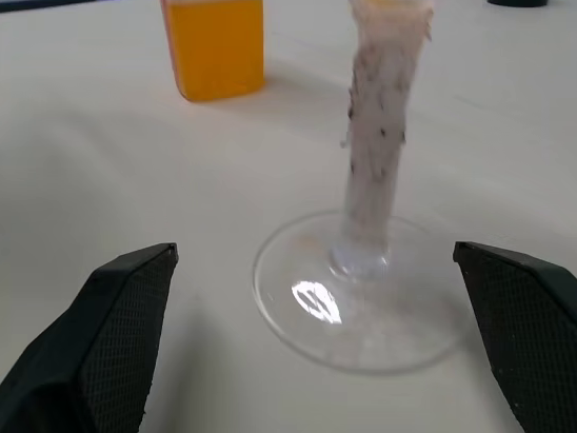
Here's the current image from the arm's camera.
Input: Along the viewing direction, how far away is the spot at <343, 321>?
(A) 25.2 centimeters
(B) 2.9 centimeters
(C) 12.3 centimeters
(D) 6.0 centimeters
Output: (C)
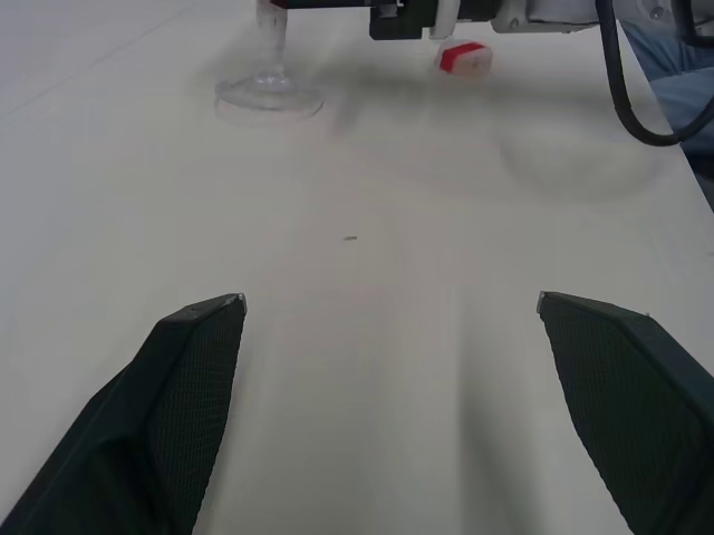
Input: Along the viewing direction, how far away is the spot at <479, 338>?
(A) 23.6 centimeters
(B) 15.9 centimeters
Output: (B)
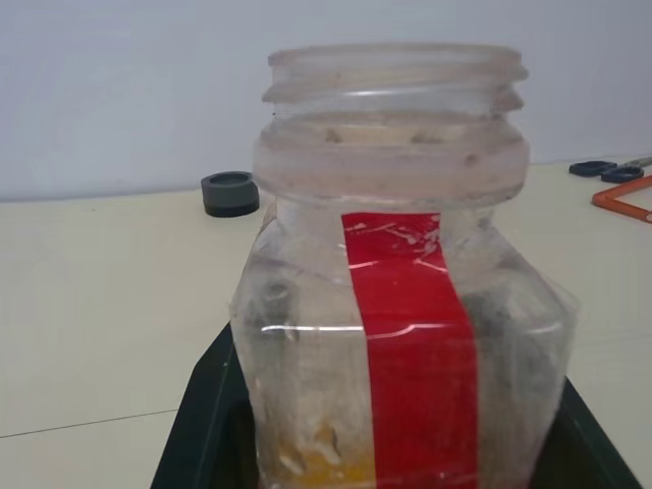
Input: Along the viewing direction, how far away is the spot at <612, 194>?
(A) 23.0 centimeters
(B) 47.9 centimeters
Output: (B)
